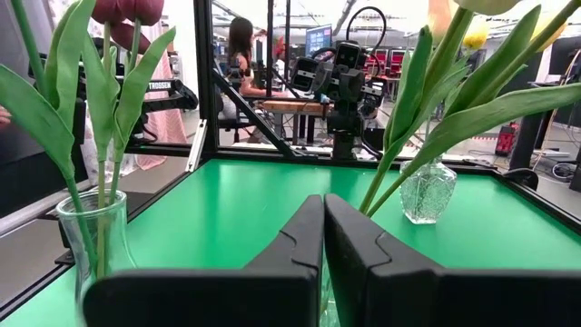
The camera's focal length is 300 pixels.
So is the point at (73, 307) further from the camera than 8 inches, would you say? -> yes
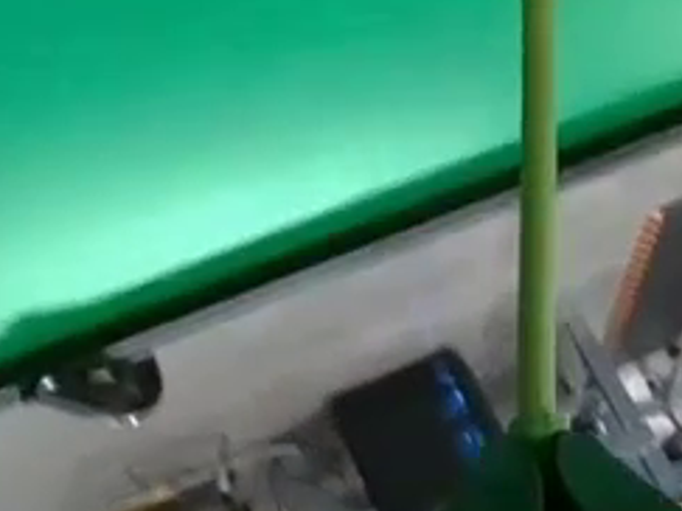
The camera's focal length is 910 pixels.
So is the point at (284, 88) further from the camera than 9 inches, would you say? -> yes
